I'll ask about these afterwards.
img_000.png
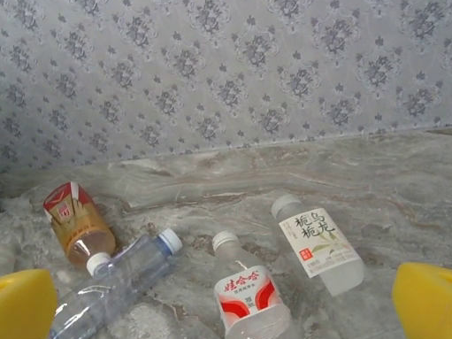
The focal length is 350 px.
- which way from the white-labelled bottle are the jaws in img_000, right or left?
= left
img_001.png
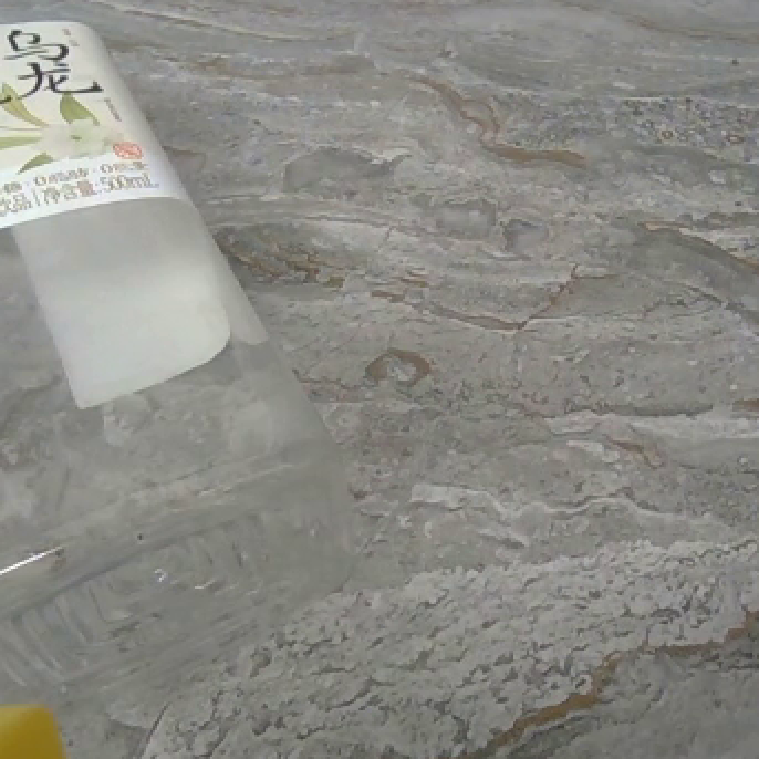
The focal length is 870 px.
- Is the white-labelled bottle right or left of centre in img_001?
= left
